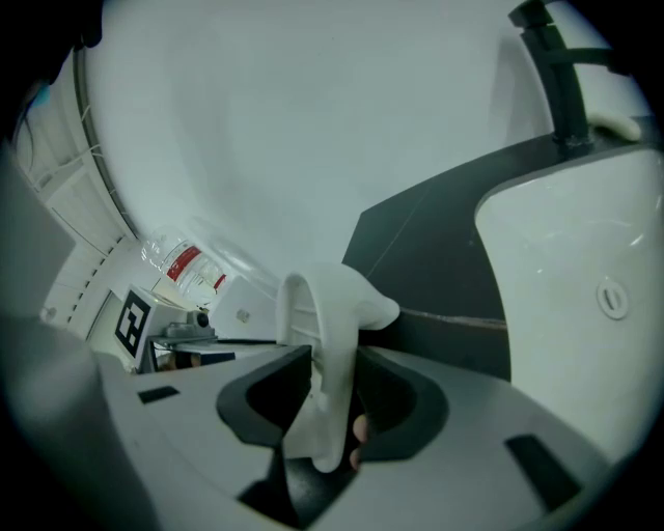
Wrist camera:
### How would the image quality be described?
Slightly soft, with wide-angle distortion and dark corners.

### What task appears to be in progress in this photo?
The gripper appears to be holding and moving a white, curved object near a sink.

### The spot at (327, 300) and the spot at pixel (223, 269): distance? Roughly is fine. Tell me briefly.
Close to 82cm.

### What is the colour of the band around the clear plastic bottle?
The band around the bottle is red.

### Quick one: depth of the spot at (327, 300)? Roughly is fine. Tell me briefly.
Around 11cm.

